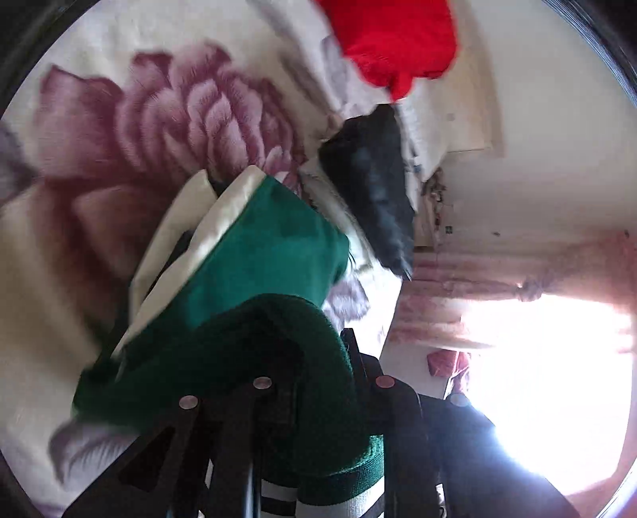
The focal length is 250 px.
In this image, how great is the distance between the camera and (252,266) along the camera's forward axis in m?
0.244

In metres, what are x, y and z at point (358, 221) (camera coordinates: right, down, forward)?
(0.062, -0.084, 0.416)

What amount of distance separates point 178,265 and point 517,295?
1553 millimetres

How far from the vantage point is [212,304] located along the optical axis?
0.207 m

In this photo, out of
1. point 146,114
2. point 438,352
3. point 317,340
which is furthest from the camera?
point 438,352

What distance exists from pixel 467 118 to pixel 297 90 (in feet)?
3.774

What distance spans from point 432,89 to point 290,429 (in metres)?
1.416

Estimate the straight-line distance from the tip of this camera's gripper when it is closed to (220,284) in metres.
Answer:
0.127

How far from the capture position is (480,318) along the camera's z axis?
1.236 meters

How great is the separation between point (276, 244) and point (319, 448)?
22.9 cm

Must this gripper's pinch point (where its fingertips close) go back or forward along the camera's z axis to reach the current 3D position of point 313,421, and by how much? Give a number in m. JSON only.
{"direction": "back", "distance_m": 0.059}

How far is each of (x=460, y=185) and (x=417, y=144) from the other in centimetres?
70.8

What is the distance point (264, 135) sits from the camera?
1.050ft

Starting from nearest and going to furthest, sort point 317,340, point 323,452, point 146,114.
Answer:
point 323,452, point 317,340, point 146,114

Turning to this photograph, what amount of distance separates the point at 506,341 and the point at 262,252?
1489 millimetres

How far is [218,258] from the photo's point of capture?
8.35 inches

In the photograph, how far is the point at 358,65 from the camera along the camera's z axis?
0.587m

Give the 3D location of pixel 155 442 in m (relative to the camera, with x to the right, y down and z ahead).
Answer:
(-0.049, 0.050, 0.047)

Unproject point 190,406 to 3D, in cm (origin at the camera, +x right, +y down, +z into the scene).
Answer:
(-4.4, 4.6, 6.6)

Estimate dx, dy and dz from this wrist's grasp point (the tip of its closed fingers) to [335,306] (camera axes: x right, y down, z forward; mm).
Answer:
(26, 34, 346)

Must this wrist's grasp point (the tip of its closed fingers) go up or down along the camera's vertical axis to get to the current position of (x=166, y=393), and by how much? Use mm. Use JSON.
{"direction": "down", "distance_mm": 50}

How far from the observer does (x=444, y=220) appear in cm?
163.7

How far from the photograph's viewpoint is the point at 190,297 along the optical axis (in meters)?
0.189

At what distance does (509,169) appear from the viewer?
1137 mm

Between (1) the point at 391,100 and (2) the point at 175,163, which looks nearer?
(2) the point at 175,163

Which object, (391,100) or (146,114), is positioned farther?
(391,100)

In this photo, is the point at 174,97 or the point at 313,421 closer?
the point at 313,421
